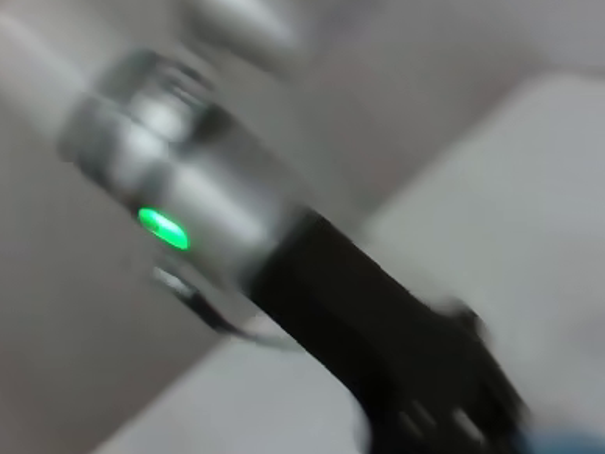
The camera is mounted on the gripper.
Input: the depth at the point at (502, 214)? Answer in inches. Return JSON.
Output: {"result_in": 30.7}
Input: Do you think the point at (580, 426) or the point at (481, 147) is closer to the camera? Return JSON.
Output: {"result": "point at (580, 426)"}
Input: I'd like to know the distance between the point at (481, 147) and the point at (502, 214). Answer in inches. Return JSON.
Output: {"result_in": 5.8}
